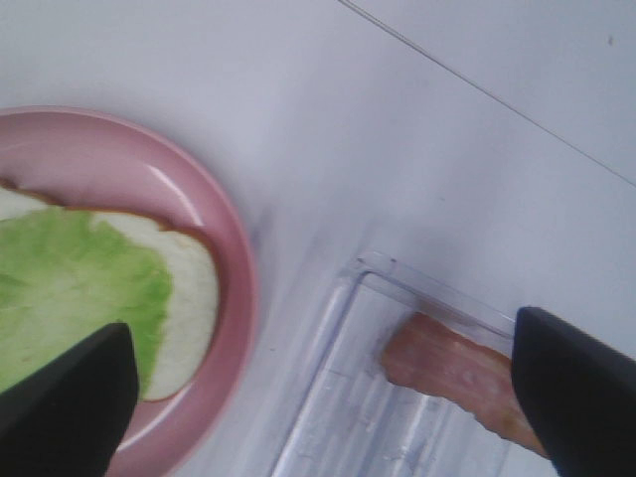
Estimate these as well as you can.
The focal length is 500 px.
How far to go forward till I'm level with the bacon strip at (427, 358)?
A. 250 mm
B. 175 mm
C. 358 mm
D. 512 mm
B. 175 mm
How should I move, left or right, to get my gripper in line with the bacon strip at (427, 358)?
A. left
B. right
B. right
